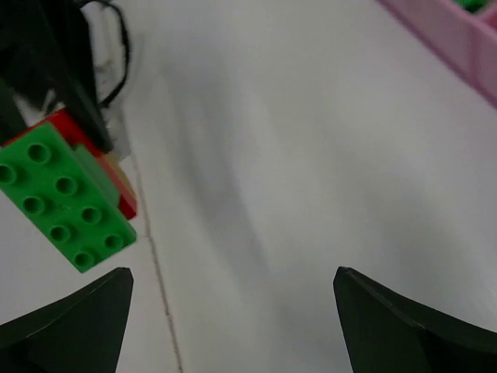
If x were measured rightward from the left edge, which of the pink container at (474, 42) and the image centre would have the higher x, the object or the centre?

the object

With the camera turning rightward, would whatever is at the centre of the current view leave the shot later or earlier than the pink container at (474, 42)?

earlier

